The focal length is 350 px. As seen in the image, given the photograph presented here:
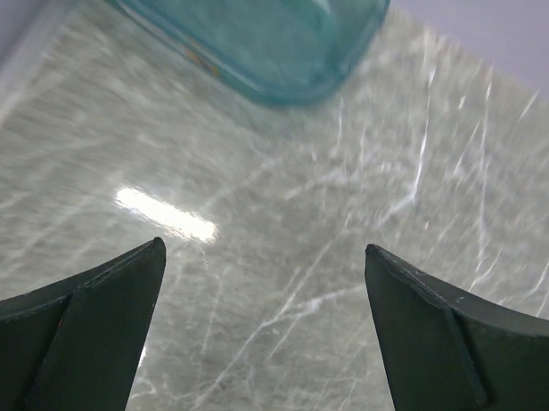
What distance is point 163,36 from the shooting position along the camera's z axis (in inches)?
15.20

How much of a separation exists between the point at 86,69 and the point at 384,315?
0.41 m

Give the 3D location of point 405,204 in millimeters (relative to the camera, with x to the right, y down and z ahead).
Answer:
(174, -2, 459)

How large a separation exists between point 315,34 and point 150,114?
0.803 ft

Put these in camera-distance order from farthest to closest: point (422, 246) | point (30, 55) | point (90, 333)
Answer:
point (422, 246) → point (30, 55) → point (90, 333)

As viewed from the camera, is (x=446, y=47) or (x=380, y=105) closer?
(x=380, y=105)

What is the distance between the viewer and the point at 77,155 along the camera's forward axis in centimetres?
37.4

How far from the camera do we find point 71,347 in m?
0.08

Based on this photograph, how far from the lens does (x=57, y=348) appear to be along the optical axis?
0.08 metres

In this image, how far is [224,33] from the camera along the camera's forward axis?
0.44 meters

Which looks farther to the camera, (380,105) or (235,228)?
(380,105)

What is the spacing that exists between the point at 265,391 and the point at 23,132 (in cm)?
37.9

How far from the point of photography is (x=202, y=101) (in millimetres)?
417

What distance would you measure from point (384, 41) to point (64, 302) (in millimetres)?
529

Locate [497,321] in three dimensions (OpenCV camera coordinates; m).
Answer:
(0.046, 0.024, 0.070)

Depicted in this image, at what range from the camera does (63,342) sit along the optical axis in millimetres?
81

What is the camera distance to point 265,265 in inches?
15.78

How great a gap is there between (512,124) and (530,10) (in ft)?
0.51

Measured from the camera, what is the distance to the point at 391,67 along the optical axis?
0.49m

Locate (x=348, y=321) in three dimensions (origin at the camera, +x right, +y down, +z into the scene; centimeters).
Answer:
(8.8, 13.9, 41.3)

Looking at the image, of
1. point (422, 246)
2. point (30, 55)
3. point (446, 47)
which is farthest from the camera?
point (446, 47)

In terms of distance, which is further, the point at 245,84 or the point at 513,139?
the point at 513,139

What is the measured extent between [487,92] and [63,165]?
1.919ft
